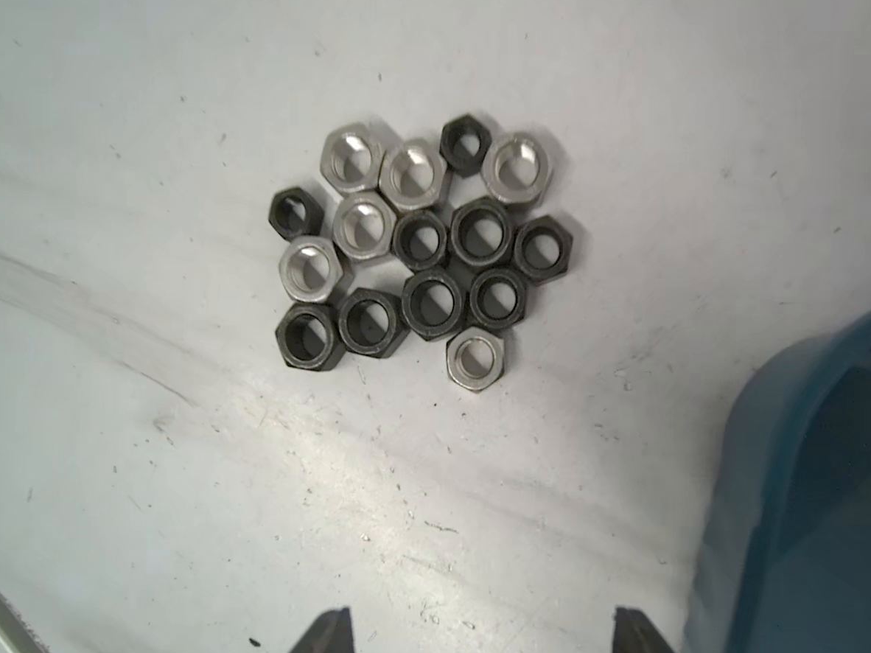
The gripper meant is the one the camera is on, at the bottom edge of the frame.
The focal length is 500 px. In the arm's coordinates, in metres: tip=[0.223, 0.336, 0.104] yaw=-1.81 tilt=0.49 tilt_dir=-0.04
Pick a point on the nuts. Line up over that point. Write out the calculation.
Nuts: pixel (424, 250)
Going straight down, the gripper lands at: (517, 506)
Error right in the picture ≈ -0.036 m
Error up in the picture ≈ 0.090 m
Picture right, in the arm's axes = (cos(yaw), sin(yaw)) = (cos(-1.81), sin(-1.81)) = (-0.237, -0.972)
Picture up, in the arm's axes = (-sin(yaw), cos(yaw)) = (0.972, -0.237)
Move = error right × picture right + error up × picture up = -0.036 × (-0.237, -0.972) + 0.090 × (0.972, -0.237) = (0.096, 0.014) m
New position = tip + move = (0.223, 0.336) + (0.096, 0.014) = (0.319, 0.350) m
Distance to move = √(0.096² + 0.014²) = 0.097 m
Lined up before moving (within 0.02 m)? 0.097 ≥ 0.02, so no
